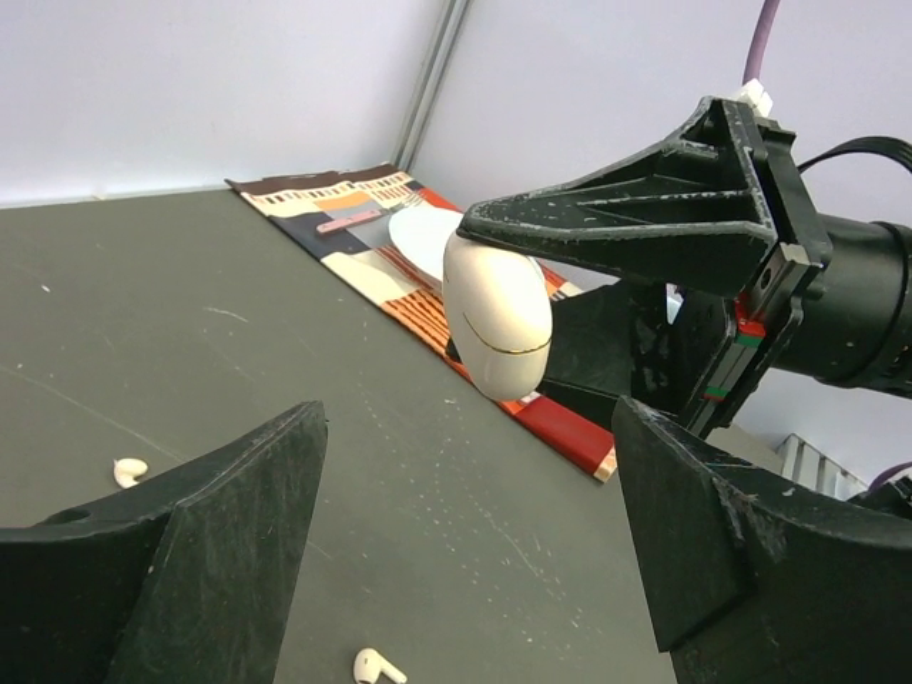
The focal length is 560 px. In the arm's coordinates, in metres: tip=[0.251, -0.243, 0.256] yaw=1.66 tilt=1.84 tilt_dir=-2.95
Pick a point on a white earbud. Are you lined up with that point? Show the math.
White earbud: pixel (368, 656)
Going straight down, the gripper lands: below the image
Gap right in the image ≈ 0.026 m
Gap up in the image ≈ 0.051 m
Image right, in the arm's axes = (cos(yaw), sin(yaw)) = (cos(1.66), sin(1.66)) = (-0.089, 0.996)
Image up, in the arm's axes = (-sin(yaw), cos(yaw)) = (-0.996, -0.089)
Move = gap right × image right + gap up × image up = 0.026 × (-0.089, 0.996) + 0.051 × (-0.996, -0.089) = (-0.053, 0.021) m
New position = tip + move = (0.251, -0.243) + (-0.053, 0.021) = (0.198, -0.222) m
Distance to move = √((-0.053)² + 0.021²) = 0.057 m
Lined up (within 0.02 m)? 0.057 ≥ 0.02, so no
